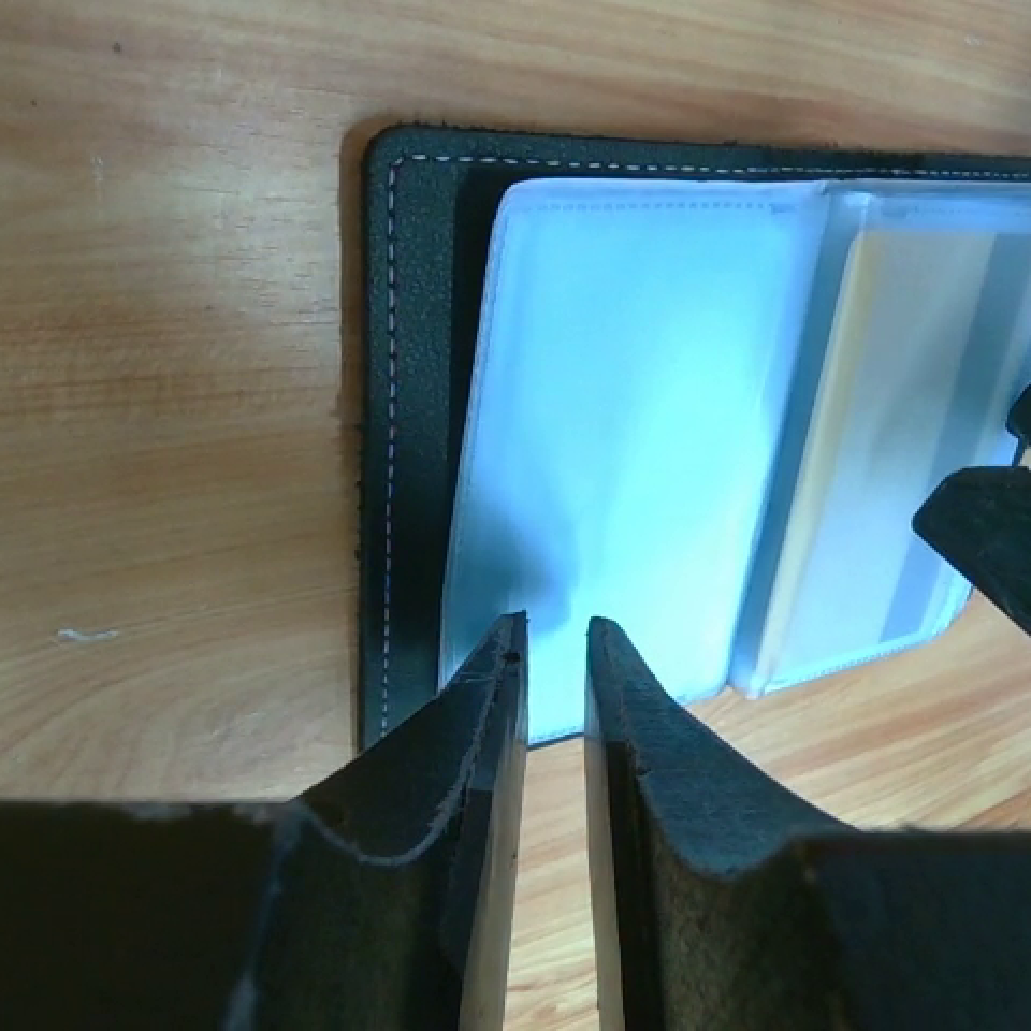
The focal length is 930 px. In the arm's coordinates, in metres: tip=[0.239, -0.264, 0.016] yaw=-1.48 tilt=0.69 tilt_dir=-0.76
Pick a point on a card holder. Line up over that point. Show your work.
Card holder: pixel (611, 514)
Spot straight below the gripper: (521, 605)
Error right in the picture ~ 0.011 m
Error up in the picture ~ 0.018 m
Picture right, in the arm's axes = (cos(yaw), sin(yaw)) = (cos(-1.48), sin(-1.48)) = (0.091, -0.996)
Picture up, in the arm's axes = (-sin(yaw), cos(yaw)) = (0.996, 0.091)
Move = error right * picture right + error up * picture up = 0.011 * (0.091, -0.996) + 0.018 * (0.996, 0.091) = (0.019, -0.009) m
Goal = tip + move = (0.239, -0.264) + (0.019, -0.009) = (0.258, -0.273) m
Distance to move = sqrt(0.019**2 + (-0.009)**2) = 0.021 m
Already lined up (within 0.02 m)? 0.021 >= 0.02, so no
